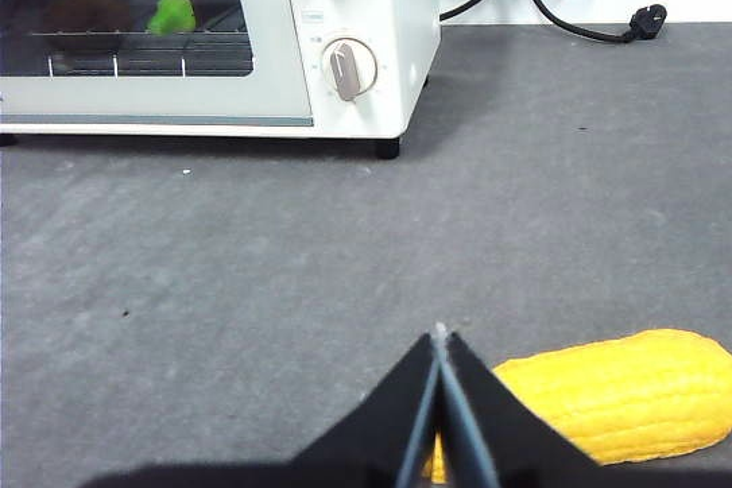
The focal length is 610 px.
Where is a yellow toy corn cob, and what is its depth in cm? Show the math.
Position in the image: (627, 398)
Endpoints: (613, 340), (638, 461)
Size in the image = √((638 − 613)² + (461 − 340)²) = 124 px
Actual size ≈ 4.4 cm
Depth = focal length × actual size / size in the image = 610 × 4.4 / 124 = 21.6 cm
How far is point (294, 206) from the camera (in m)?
0.402
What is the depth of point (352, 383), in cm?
27.7
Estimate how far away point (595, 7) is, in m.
0.706
